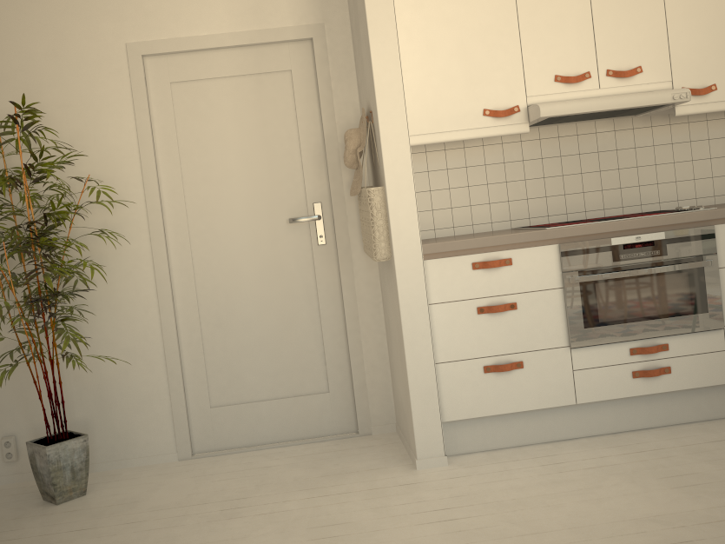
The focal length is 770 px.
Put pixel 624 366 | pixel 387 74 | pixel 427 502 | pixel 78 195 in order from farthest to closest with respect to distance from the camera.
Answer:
pixel 78 195
pixel 624 366
pixel 387 74
pixel 427 502

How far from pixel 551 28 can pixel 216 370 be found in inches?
89.0

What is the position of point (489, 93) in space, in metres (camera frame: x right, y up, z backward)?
(0.57, 0.81, -3.47)

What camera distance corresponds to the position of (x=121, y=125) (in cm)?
365

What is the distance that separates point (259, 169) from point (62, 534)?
183 cm

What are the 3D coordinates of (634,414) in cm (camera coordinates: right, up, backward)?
(119, -63, -344)

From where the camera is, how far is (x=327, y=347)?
3.83 metres

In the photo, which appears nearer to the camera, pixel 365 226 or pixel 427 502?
pixel 427 502

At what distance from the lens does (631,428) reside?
3445 mm

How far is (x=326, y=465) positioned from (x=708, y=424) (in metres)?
1.69

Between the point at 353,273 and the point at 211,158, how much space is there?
2.94 feet

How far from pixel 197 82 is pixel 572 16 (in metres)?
1.78

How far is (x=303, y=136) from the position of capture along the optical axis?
12.3 feet

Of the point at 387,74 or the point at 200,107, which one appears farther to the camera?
the point at 200,107

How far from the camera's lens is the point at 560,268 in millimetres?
3316

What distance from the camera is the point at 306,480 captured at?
3.27 m

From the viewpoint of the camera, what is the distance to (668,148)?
3.91 m

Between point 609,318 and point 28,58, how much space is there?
2.92 metres

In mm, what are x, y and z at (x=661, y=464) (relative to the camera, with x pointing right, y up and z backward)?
(1143, -736, -3010)

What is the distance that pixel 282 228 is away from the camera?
3785 millimetres

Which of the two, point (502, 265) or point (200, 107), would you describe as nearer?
point (502, 265)

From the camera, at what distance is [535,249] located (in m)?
3.30

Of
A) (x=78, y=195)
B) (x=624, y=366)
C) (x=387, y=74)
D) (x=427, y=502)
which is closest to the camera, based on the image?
(x=427, y=502)
